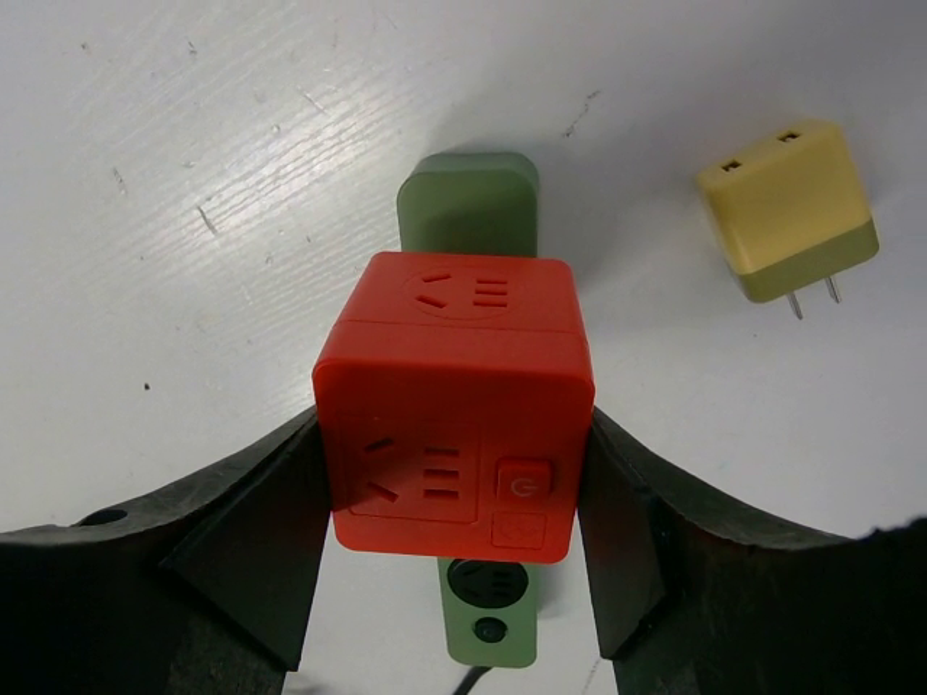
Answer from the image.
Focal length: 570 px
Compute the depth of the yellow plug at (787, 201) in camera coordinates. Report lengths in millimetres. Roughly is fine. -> 169 millimetres
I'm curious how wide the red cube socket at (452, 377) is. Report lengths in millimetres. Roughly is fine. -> 58 millimetres
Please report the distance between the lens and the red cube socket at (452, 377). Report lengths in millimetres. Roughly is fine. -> 117 millimetres
